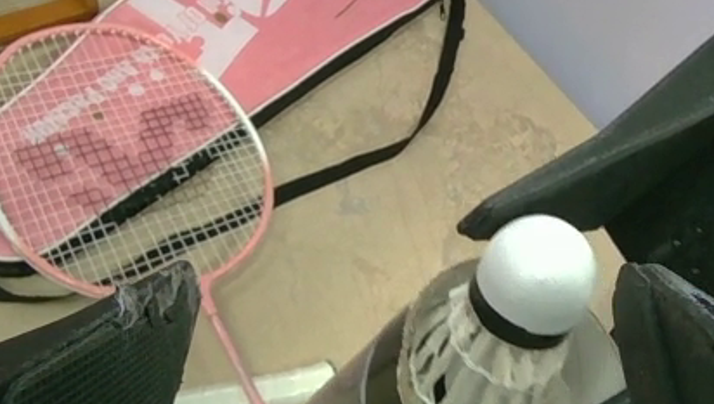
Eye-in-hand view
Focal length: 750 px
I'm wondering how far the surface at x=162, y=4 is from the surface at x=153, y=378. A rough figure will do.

23 inches

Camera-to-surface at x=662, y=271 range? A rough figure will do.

5 inches

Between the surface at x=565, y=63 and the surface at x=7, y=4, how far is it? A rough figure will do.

24 inches

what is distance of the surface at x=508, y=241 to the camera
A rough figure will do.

6 inches

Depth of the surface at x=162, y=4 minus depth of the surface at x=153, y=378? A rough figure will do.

21 inches

